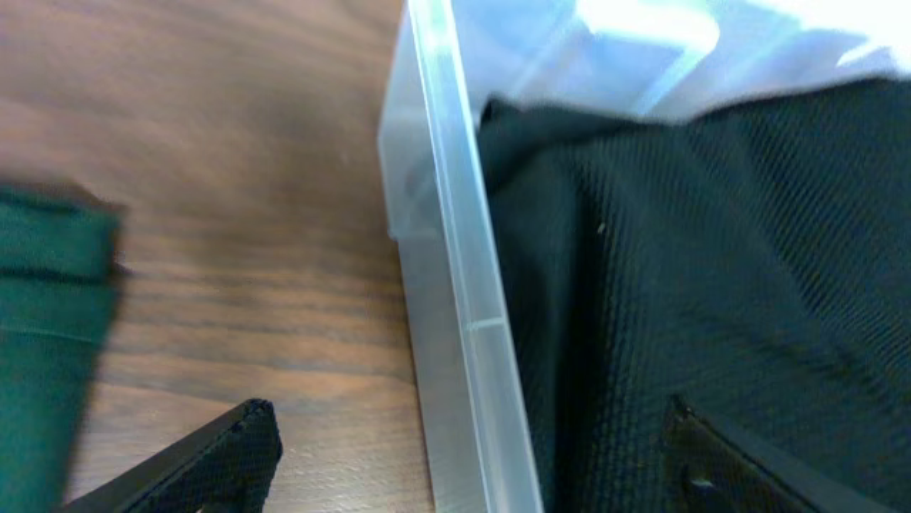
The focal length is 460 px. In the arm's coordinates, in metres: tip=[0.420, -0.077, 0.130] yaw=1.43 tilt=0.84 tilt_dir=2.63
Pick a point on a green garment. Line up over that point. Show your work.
Green garment: at (51, 298)
Going straight down, the gripper lands at: (344, 412)
Offset right in the picture ≈ -0.109 m
Offset up in the picture ≈ 0.036 m
Picture right, in the arm's axes = (cos(yaw), sin(yaw)) = (cos(1.43), sin(1.43)) = (0.140, 0.990)
Picture up, in the arm's axes = (-sin(yaw), cos(yaw)) = (-0.990, 0.140)
Move = offset right * picture right + offset up * picture up = -0.109 * (0.140, 0.990) + 0.036 * (-0.990, 0.140) = (-0.051, -0.103) m
Goal = tip + move = (0.420, -0.077) + (-0.051, -0.103) = (0.369, -0.180) m
Length of the move = sqrt((-0.051)^2 + (-0.103)^2) = 0.115 m
Lined up to begin with (within 0.02 m)? 0.115 >= 0.02, so no
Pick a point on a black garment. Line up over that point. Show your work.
Black garment: at (683, 257)
Going straight down, the gripper lands at: (344, 412)
Offset right in the picture ≈ 0.099 m
Offset up in the picture ≈ 0.055 m
Picture right, in the arm's axes = (cos(yaw), sin(yaw)) = (cos(1.43), sin(1.43)) = (0.140, 0.990)
Picture up, in the arm's axes = (-sin(yaw), cos(yaw)) = (-0.990, 0.140)
Move = offset right * picture right + offset up * picture up = 0.099 * (0.140, 0.990) + 0.055 * (-0.990, 0.140) = (-0.041, 0.106) m
Goal = tip + move = (0.420, -0.077) + (-0.041, 0.106) = (0.379, 0.029) m
Length of the move = sqrt((-0.041)^2 + 0.106^2) = 0.114 m
Lined up to begin with (within 0.02 m)? 0.114 >= 0.02, so no
